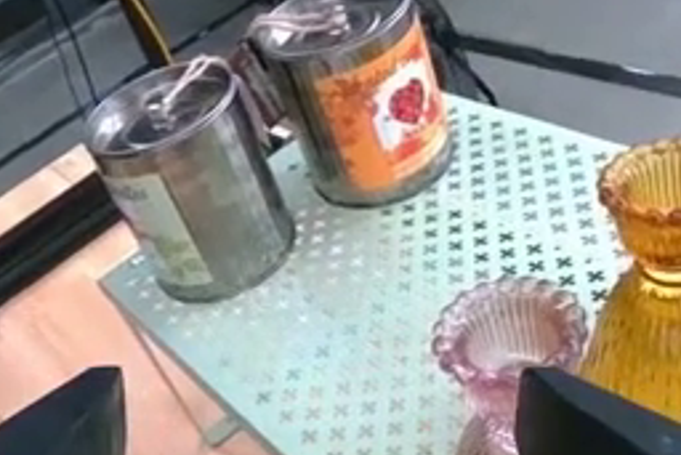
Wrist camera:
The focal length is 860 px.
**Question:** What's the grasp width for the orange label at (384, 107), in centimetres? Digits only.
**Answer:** 5.7

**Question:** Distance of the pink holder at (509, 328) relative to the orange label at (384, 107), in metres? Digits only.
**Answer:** 0.194

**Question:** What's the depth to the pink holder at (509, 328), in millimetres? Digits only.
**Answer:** 226

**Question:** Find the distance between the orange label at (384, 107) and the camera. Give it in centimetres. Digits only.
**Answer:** 40.0

